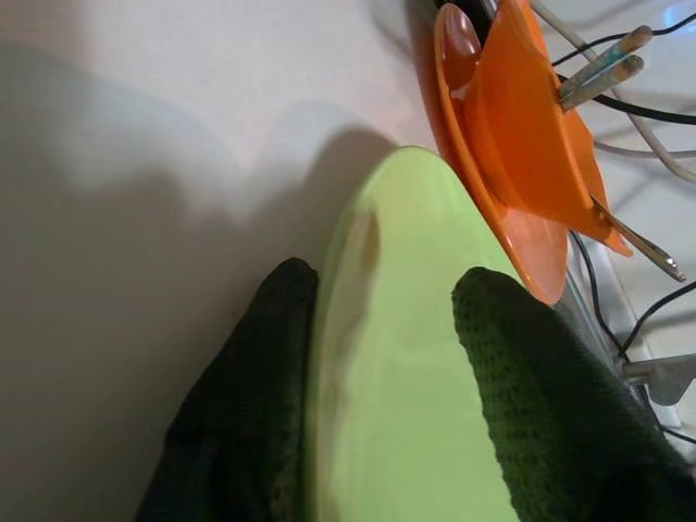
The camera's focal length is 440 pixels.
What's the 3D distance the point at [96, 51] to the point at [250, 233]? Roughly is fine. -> Roughly 5cm in a straight line.
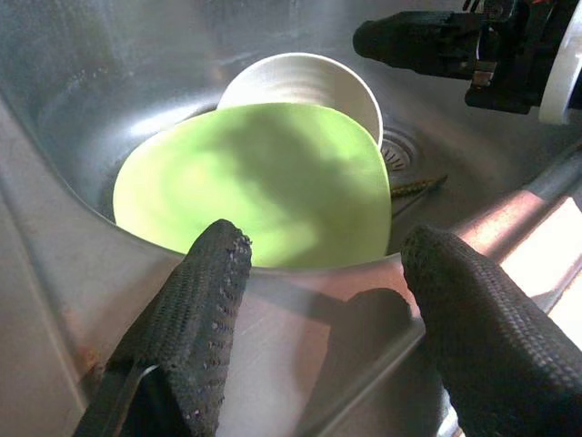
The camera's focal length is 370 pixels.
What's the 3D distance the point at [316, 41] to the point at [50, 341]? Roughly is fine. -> Roughly 48cm in a straight line.
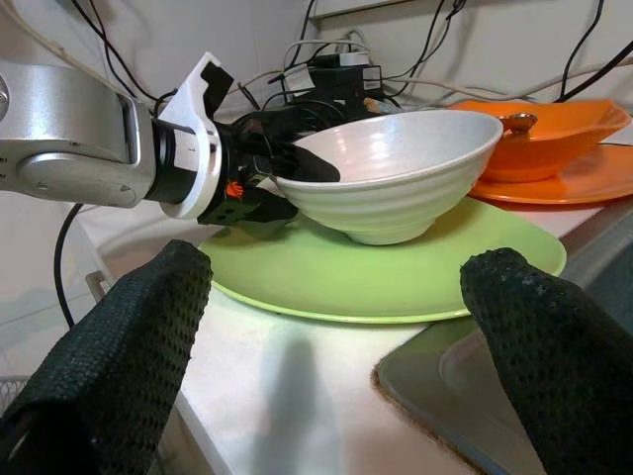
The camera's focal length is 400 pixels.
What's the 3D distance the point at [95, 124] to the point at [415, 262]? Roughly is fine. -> Roughly 20cm in a straight line.
